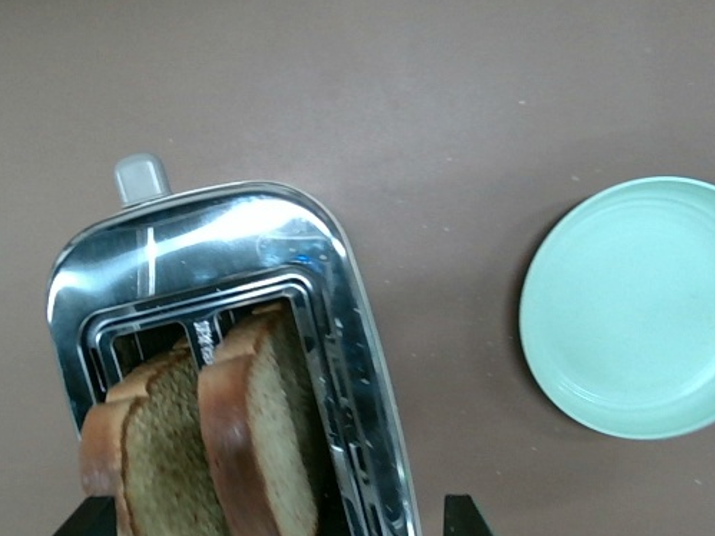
If the gripper's lateral error is its position minus the toaster's, with leftward positive in the camera view, is that error positive or negative?
[A] positive [B] negative
B
If a curtain were drawn across the photo starting from the left edge, would the toaster be hidden before the centre is?
[A] yes [B] no
A
